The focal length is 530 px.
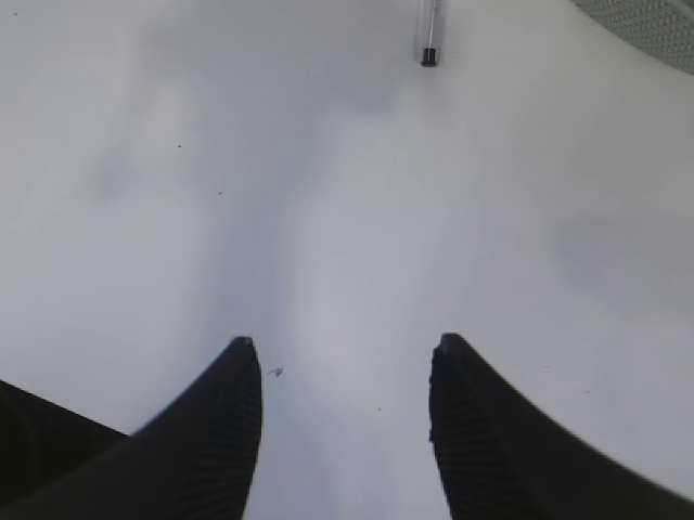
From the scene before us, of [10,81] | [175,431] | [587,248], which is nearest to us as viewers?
[175,431]

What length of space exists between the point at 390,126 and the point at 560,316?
154 mm

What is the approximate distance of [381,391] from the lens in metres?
0.321

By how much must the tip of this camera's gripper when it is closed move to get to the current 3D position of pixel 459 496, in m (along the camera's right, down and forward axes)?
(0.021, 0.022, -0.023)

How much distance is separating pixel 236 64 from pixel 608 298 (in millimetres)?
257

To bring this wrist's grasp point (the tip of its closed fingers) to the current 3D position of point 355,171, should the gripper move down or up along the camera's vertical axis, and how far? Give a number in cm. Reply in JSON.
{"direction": "up", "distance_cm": 6.4}

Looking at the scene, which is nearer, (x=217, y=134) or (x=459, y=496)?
(x=459, y=496)

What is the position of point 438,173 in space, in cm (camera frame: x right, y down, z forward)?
(5.2, -3.8, 30.8)

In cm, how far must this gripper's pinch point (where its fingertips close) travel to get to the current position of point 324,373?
20.4

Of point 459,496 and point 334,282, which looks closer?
point 459,496

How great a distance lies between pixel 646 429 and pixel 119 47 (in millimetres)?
385

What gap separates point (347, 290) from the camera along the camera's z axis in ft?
1.024

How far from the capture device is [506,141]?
1.011ft

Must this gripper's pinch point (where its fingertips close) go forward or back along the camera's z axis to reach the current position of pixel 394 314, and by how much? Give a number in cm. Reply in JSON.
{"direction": "forward", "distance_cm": 19.5}

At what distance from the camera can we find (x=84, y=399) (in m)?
0.308

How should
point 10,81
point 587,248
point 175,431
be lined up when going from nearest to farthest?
point 175,431 < point 10,81 < point 587,248

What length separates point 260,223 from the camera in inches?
11.95

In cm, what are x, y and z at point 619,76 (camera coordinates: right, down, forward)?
(15.5, -9.4, 30.8)

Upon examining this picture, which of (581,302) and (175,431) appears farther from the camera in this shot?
(581,302)

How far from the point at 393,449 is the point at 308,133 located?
196 mm

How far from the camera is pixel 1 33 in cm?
28.1

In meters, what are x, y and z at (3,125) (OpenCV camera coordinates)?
(-0.185, -0.061, 0.287)

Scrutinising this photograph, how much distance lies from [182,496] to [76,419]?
0.291 metres

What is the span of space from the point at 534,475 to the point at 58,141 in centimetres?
29.8

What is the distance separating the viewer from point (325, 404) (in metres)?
0.320

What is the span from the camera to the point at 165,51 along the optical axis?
288mm

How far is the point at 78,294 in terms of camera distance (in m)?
0.301
